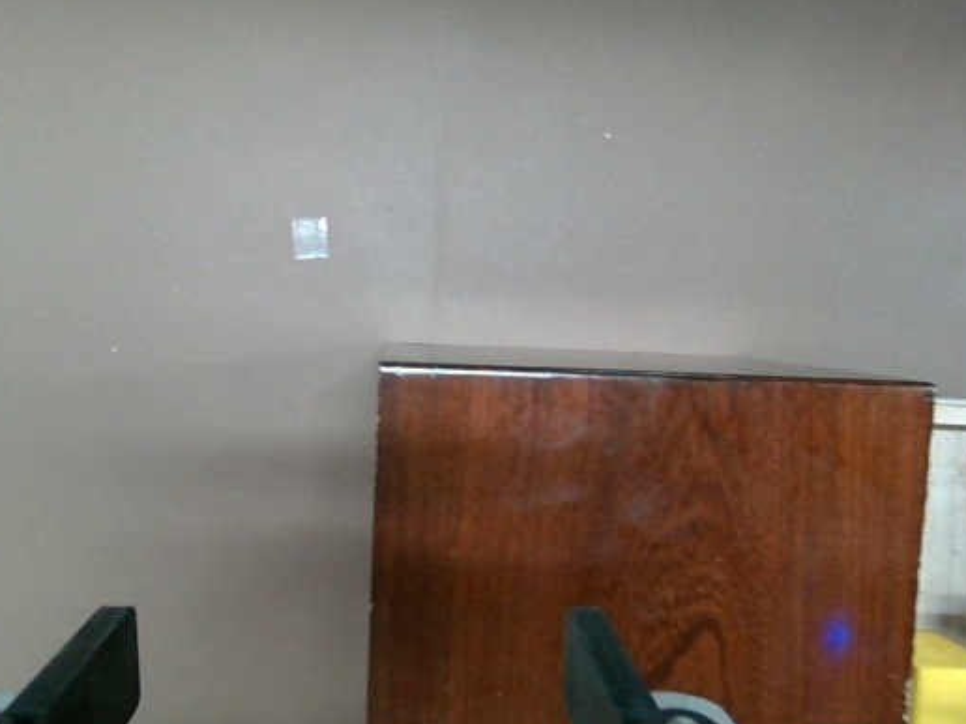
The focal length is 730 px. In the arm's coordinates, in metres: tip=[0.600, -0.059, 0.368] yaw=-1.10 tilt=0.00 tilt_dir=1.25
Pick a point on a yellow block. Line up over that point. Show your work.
Yellow block: at (951, 678)
Spot straight below the gripper: (378, 465)
Gap right in the picture ≈ 0.300 m
Gap up in the picture ≈ -0.133 m
Picture right, in the arm's axes = (cos(yaw), sin(yaw)) = (cos(-1.10), sin(-1.10)) = (0.454, -0.891)
Picture up, in the arm's axes = (-sin(yaw), cos(yaw)) = (0.891, 0.454)
Move = gap right · picture right + gap up · picture up = 0.300 · (0.454, -0.891) + (-0.133) · (0.891, 0.454) = (0.018, -0.328) m
Target = tip + move = (0.600, -0.059) + (0.018, -0.328) = (0.618, -0.387) m
Distance to move = √(0.018² + (-0.328)²) = 0.328 m
Lined up to begin with (within 0.02 m)? 0.328 ≥ 0.02, so no
